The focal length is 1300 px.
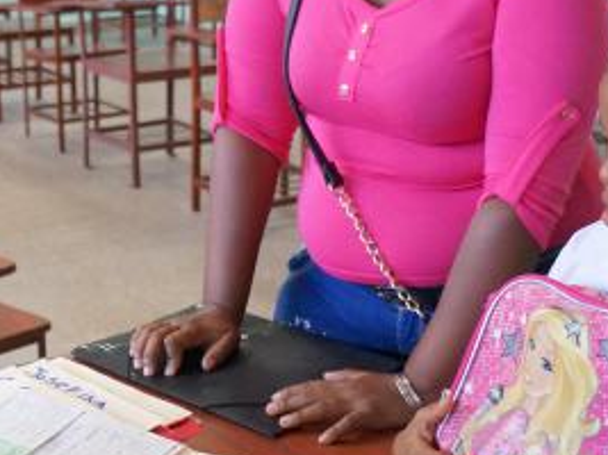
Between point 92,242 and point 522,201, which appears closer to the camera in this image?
point 522,201

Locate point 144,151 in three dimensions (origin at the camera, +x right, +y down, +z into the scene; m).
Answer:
(-0.68, -0.33, 5.52)

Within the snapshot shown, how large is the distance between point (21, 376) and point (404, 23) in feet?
1.86

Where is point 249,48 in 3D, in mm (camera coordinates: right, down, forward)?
(-65, -211, 1523)

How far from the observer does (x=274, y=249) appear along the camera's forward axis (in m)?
4.63

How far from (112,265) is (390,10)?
306 centimetres

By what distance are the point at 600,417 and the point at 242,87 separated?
0.66 meters

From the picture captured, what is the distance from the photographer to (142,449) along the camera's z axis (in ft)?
4.16

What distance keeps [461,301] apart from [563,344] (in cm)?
28

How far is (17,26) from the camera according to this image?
6.68 m

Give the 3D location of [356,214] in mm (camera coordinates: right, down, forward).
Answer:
(59, -15, 1493)

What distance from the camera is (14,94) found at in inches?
280

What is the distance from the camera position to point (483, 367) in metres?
1.15

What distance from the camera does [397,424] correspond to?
4.33ft

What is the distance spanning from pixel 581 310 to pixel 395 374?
13.8 inches

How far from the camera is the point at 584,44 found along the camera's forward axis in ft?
4.35

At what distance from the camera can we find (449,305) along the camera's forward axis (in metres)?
1.37

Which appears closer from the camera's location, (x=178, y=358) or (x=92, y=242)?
(x=178, y=358)

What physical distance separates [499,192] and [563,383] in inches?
12.2

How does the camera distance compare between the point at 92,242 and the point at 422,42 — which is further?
the point at 92,242

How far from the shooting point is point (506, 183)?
4.39ft
